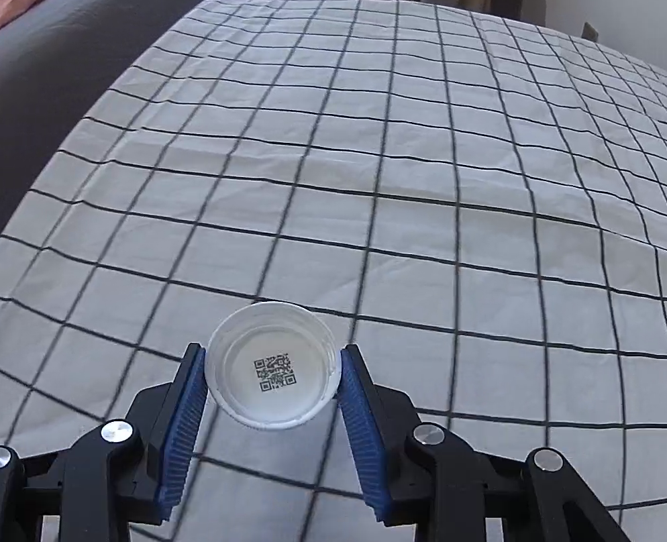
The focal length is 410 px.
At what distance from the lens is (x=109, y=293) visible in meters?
0.19

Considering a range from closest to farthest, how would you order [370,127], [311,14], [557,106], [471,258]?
[471,258] → [370,127] → [557,106] → [311,14]

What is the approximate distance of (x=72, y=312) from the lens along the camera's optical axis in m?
0.18

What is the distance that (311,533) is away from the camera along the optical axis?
13.2 centimetres

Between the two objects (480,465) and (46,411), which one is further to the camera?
(46,411)

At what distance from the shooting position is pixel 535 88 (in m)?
0.32

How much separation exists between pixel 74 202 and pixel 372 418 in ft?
0.76

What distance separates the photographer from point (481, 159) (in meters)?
0.25

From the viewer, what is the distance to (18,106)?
40.4 centimetres

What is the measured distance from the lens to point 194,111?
28.1cm

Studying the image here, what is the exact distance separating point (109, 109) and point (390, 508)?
1.070ft

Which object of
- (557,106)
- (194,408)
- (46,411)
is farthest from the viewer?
(557,106)

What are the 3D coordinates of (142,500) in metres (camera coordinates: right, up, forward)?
(-0.033, -0.042, 0.060)

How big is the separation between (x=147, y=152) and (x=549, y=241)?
259 mm

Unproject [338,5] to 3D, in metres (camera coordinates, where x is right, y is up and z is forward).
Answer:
(0.017, 0.319, 0.424)

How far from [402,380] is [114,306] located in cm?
14.3

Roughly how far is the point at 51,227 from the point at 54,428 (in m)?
0.13

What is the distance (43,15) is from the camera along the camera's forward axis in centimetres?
44.0

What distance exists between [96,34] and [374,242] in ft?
2.04

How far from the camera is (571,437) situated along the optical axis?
15.1 cm

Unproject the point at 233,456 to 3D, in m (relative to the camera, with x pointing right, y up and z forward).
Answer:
(-0.037, -0.074, 0.148)

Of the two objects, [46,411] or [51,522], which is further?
[46,411]

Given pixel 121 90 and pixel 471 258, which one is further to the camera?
pixel 121 90
